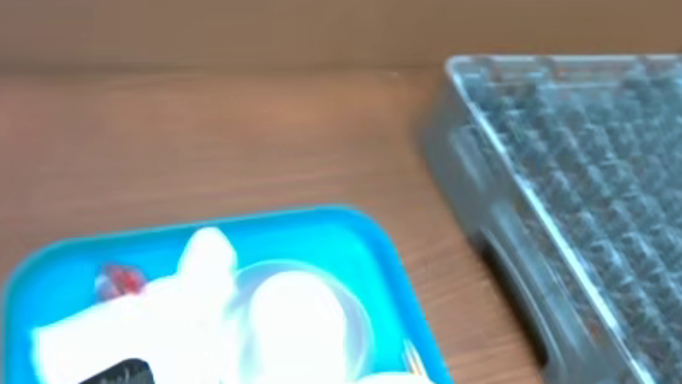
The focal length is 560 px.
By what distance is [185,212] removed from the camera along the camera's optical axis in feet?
1.726

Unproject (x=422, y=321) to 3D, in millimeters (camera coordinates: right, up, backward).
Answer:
(74, -115, -492)

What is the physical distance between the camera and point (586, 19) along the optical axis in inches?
29.46

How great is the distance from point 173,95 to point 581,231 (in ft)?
1.506

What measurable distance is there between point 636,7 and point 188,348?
74.1 cm

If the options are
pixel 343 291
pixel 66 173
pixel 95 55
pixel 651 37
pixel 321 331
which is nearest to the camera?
pixel 321 331

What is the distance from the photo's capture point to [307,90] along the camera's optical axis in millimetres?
664

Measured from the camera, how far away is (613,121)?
0.727 m

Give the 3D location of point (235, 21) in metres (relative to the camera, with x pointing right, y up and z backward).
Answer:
(-0.104, 0.172, -0.585)

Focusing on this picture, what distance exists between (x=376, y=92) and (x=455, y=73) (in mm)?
132

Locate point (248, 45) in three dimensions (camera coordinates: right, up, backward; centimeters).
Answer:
(-9.5, 15.5, -61.5)

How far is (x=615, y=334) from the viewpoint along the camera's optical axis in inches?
16.85

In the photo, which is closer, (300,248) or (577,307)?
(577,307)

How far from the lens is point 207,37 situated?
59.1 centimetres

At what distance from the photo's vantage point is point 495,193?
543mm

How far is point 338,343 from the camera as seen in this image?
42.0 cm

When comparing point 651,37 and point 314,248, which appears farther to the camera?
point 651,37

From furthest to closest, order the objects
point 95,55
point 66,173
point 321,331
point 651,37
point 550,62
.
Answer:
point 651,37 → point 550,62 → point 95,55 → point 66,173 → point 321,331

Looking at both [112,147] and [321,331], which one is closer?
[321,331]

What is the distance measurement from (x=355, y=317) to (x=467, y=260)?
6.80 inches

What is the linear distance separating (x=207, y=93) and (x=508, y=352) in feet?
1.338

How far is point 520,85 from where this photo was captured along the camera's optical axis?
654 millimetres

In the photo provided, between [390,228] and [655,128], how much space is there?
0.454 m
